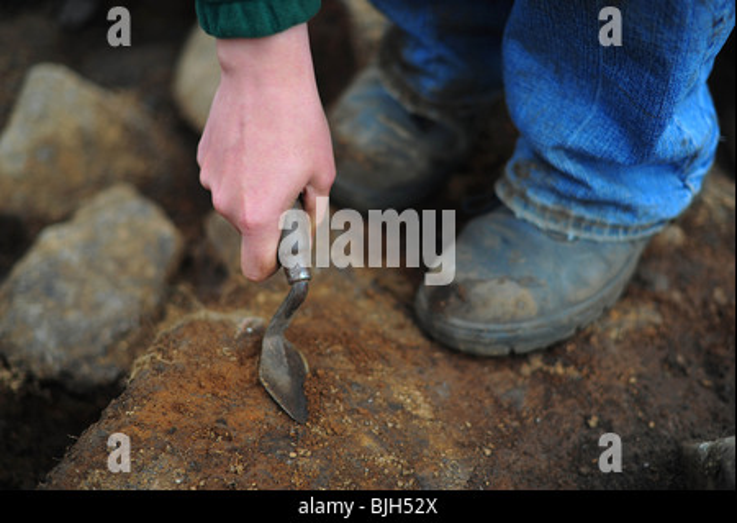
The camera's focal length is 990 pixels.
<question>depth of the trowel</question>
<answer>806mm</answer>
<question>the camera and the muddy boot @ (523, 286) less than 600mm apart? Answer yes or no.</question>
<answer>No</answer>
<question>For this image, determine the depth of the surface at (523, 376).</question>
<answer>914mm</answer>
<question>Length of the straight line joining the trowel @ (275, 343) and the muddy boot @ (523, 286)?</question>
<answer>241mm</answer>
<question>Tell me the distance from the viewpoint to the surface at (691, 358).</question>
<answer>957mm</answer>
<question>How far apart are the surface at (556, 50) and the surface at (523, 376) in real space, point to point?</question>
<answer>294mm</answer>
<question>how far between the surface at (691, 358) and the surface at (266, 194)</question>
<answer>478mm</answer>
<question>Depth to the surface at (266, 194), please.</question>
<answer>710mm</answer>
